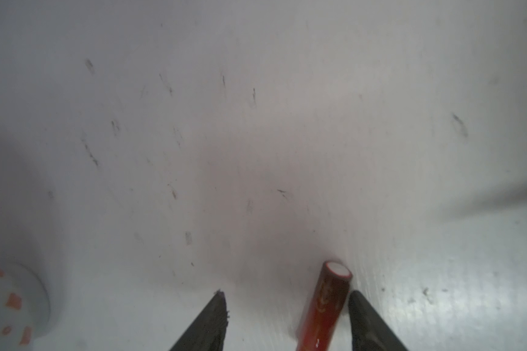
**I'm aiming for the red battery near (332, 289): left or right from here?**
Right

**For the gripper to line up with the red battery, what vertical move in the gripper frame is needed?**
7 millimetres up

